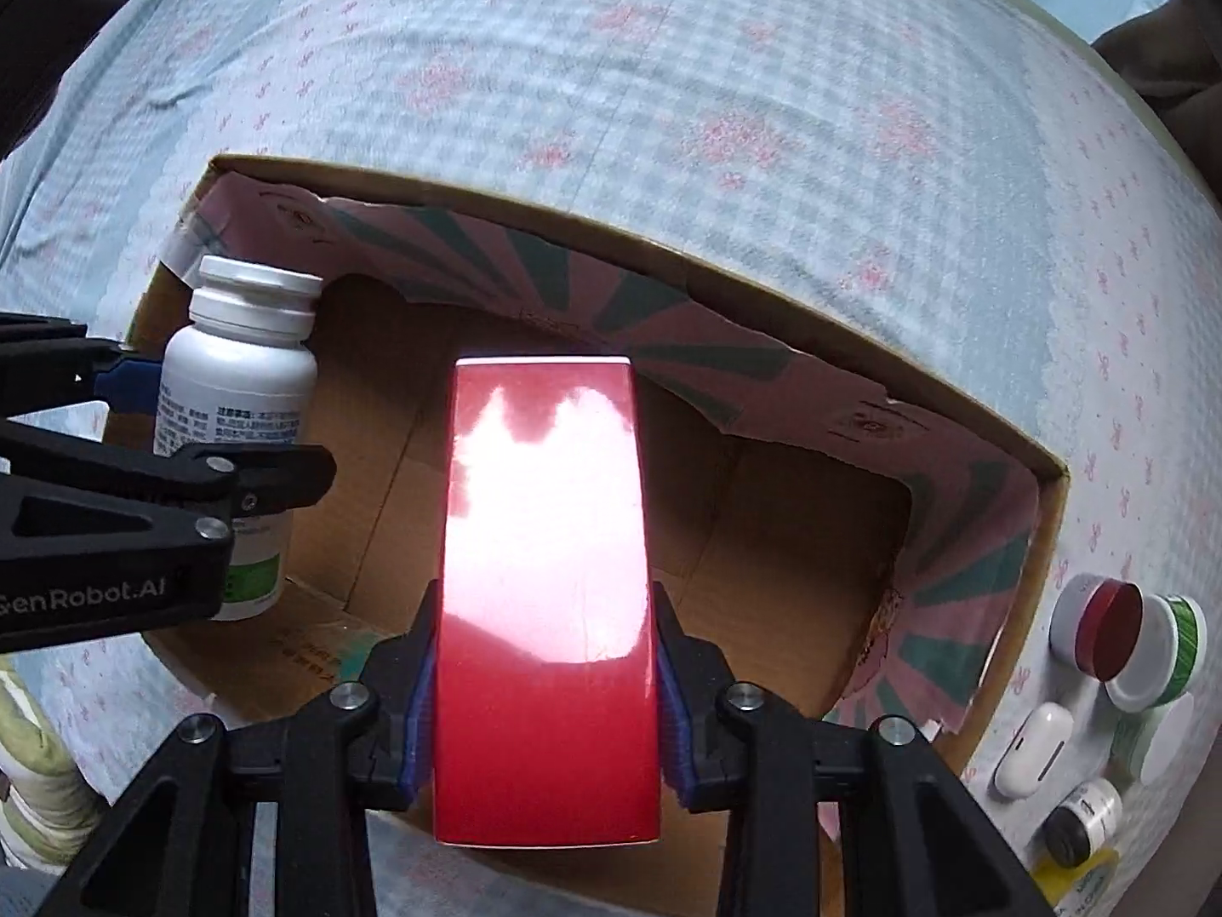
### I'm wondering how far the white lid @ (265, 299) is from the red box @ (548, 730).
4.7 inches

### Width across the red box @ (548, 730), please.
1.6 inches

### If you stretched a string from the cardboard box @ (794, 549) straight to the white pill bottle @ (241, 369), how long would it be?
7.8 inches

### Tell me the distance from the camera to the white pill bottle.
4.5 inches

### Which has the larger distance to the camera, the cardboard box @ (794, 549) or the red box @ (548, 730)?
The cardboard box

